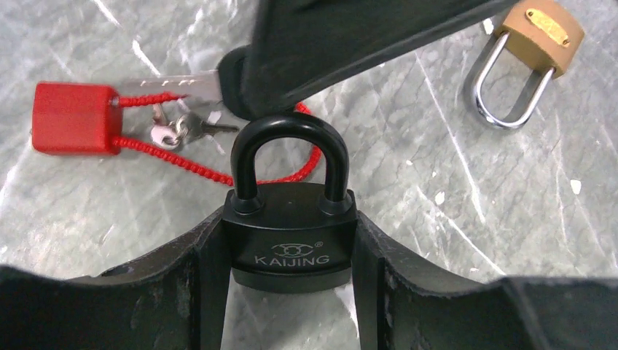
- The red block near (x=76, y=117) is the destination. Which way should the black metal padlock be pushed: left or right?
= left
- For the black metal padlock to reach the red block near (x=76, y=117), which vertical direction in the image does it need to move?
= up
